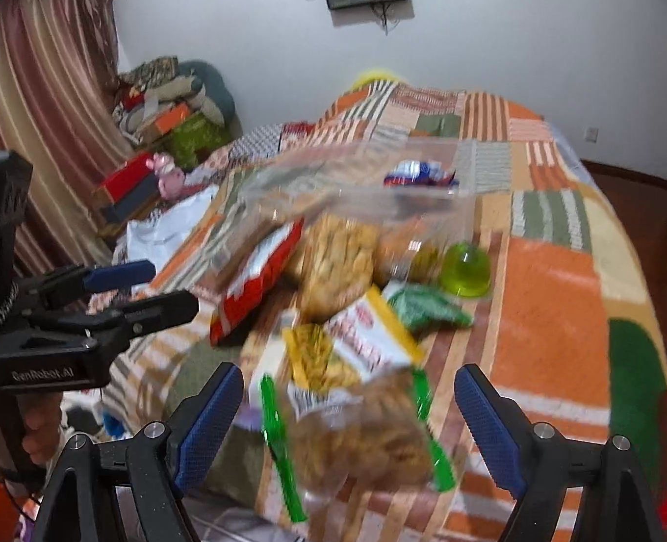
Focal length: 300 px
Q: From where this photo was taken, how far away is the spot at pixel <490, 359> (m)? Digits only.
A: 0.181
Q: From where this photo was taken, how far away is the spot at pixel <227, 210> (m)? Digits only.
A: 0.470
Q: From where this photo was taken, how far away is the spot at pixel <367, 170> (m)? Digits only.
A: 0.430
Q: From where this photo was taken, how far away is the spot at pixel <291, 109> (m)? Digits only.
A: 1.623
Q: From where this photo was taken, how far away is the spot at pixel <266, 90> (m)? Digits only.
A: 1.554
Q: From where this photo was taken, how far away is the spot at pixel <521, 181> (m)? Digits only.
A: 0.391
